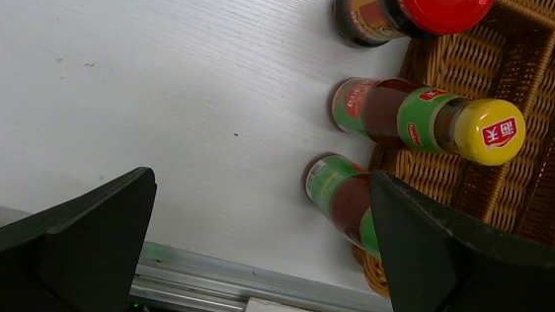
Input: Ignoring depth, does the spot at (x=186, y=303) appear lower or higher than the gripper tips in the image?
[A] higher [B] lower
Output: [B] lower
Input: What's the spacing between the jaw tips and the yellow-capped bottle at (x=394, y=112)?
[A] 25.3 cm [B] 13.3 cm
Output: [B] 13.3 cm
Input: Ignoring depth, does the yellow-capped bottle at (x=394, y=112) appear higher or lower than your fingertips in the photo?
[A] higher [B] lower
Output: [A] higher
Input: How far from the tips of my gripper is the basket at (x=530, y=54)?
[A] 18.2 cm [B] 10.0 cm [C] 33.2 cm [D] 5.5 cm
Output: [C] 33.2 cm
